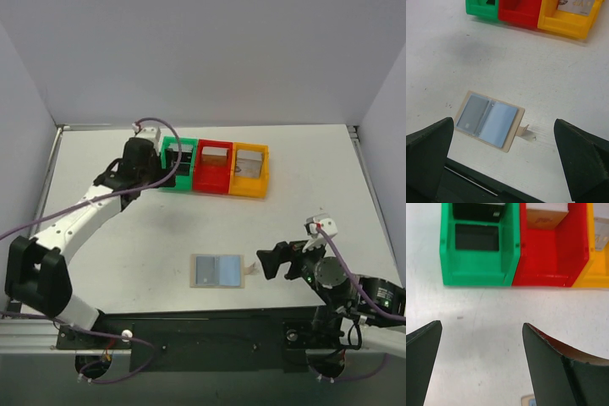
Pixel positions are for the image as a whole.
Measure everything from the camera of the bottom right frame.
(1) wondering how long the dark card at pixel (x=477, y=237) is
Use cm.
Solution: 8.4 centimeters
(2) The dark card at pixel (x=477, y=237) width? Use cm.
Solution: 4.9 centimeters
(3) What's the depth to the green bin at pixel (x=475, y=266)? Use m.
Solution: 0.323 meters
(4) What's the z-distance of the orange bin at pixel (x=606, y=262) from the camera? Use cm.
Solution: 36.8 centimeters
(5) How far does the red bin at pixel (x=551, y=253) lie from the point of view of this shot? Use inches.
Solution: 13.7 inches
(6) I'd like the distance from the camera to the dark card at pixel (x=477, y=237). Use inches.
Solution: 12.7 inches
